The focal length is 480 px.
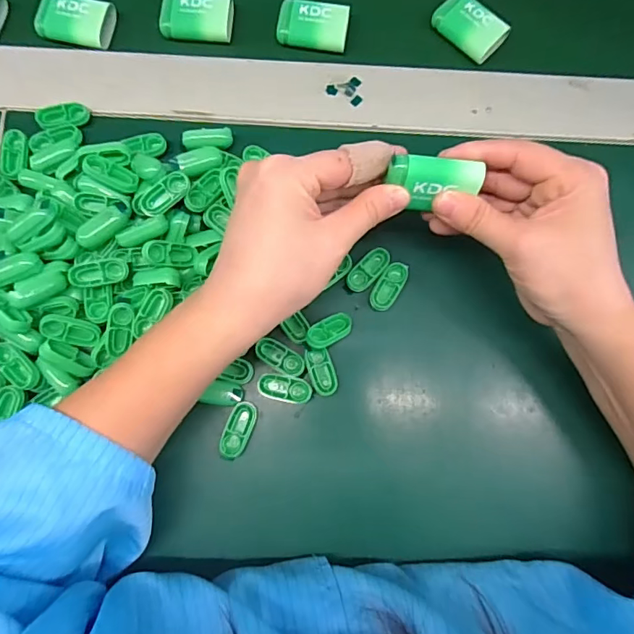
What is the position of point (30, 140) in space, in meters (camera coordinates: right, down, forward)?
(-0.194, -0.120, 0.326)

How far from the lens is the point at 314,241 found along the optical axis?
0.237m

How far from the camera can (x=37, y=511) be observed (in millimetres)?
216

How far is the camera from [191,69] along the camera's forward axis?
0.348m

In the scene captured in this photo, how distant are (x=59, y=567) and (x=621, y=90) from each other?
0.464m

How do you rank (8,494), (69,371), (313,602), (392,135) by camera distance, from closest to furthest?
(8,494), (313,602), (69,371), (392,135)

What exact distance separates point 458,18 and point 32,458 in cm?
39.4

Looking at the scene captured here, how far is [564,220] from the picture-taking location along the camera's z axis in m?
0.246

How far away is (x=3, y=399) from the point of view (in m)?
0.287

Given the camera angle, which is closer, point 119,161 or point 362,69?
point 119,161

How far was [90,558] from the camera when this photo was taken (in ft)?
0.887

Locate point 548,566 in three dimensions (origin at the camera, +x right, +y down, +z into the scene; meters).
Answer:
(0.131, 0.141, 0.271)

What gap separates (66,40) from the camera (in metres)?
0.349

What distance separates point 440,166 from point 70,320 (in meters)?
0.236

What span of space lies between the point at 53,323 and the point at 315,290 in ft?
0.548

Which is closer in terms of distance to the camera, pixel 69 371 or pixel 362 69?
pixel 69 371

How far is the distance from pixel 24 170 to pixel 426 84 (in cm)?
28.5

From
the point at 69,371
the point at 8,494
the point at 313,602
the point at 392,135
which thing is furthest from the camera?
the point at 392,135

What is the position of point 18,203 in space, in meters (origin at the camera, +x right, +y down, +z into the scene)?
(-0.185, -0.071, 0.298)

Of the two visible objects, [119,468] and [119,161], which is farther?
[119,161]

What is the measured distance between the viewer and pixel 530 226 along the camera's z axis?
0.250 m

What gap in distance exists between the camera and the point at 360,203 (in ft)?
0.827

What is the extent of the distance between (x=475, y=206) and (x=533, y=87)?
0.521ft
